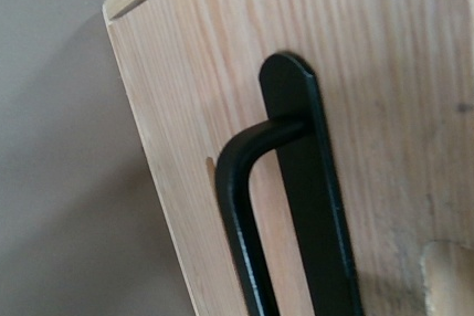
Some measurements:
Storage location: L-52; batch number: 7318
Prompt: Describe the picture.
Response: A black handle with a rounded backplate is mounted on a pale wooden surface, with a plain grey area to the left.

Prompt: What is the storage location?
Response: The storage location is L-52.

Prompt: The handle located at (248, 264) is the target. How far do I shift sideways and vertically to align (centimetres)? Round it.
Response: right by 3 centimetres, up by 2 centimetres

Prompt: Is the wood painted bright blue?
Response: No, the wood is a pale, natural colour with visible grain.

